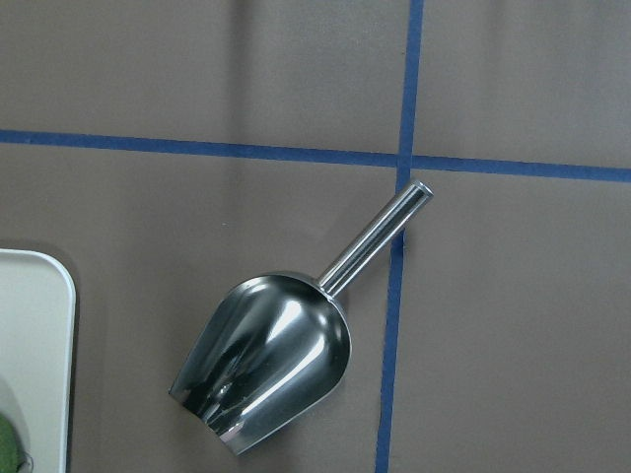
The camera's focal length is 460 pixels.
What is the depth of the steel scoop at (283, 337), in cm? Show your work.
Physical size: about 23.2 cm
Endpoints: (205, 422), (425, 186)
Apparent size = sqrt((425 - 205)^2 + (422 - 186)^2) = 323 px
Depth = focal length * physical size / apparent size = 460 * 23.2 / 323 = 33.0 cm
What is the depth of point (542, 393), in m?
0.345
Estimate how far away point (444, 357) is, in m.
0.346
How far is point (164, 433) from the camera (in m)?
0.353
